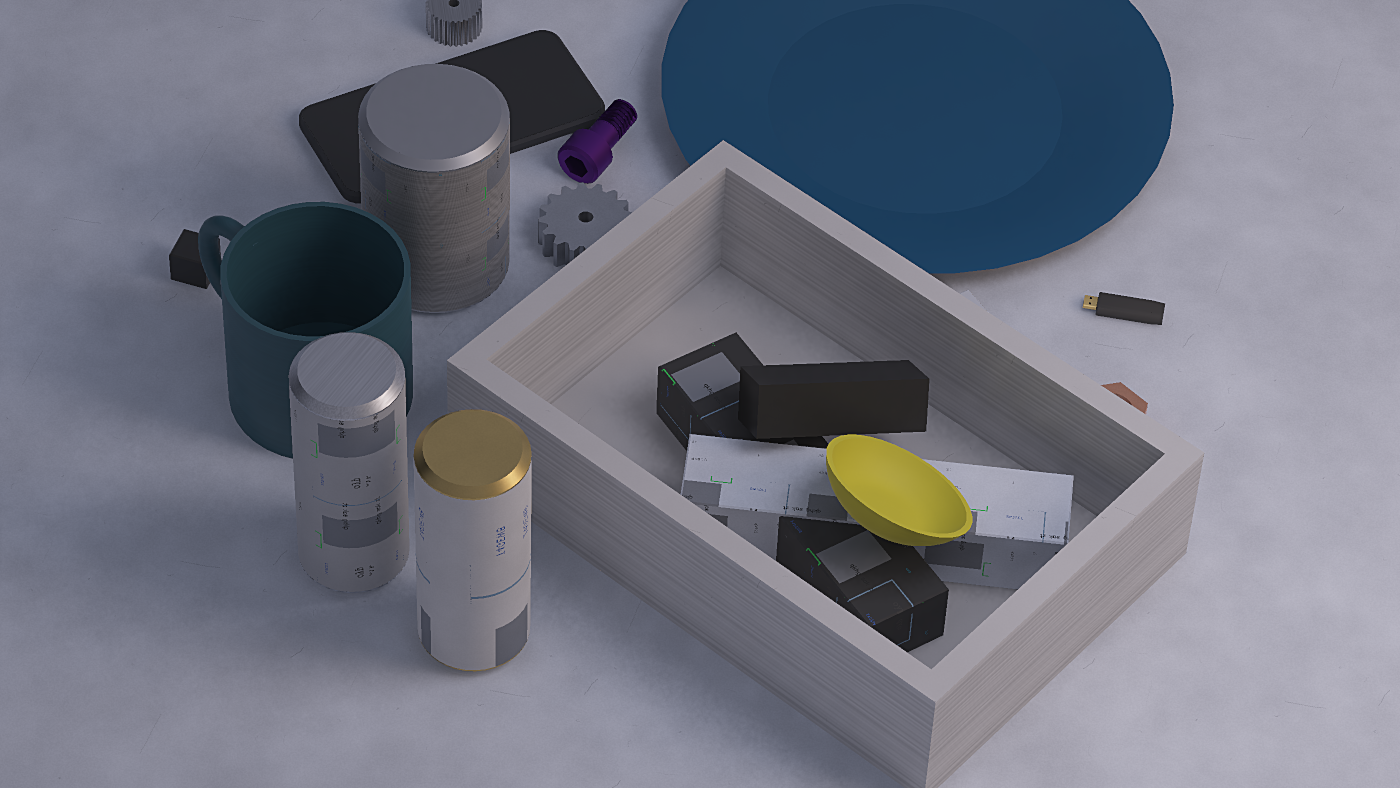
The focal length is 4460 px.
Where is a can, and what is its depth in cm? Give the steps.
Position in the image: (440, 179)
Endpoints: (434, 64), (434, 312)
Apparent size = 312 - 64 = 248 px
Physical size ≈ 12.6 cm
Depth = focal length × physical size / apparent size = 4460 × 12.6 / 248 = 226.6 cm
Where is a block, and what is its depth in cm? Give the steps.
Position in the image: (833, 399)
Endpoints: (739, 402), (928, 395)
Apparent size = √((928 - 739)² + (402 - 395)²) = 189 px
Physical size ≈ 9.1 cm
Depth = focal length × physical size / apparent size = 4460 × 9.1 / 189 = 214.7 cm
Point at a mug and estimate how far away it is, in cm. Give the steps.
Position in the image: (302, 295)
Endpoints: (225, 342), (410, 305)
Apparent size = √((410 - 225)² + (342 - 305)²) = 189 px
Physical size ≈ 9.1 cm
Depth = focal length × physical size / apparent size = 4460 × 9.1 / 189 = 214.7 cm
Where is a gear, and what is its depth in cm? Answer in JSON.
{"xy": [577, 220], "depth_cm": 225.9}
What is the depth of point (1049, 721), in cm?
208.1
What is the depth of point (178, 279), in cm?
224.2
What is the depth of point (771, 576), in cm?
203.6
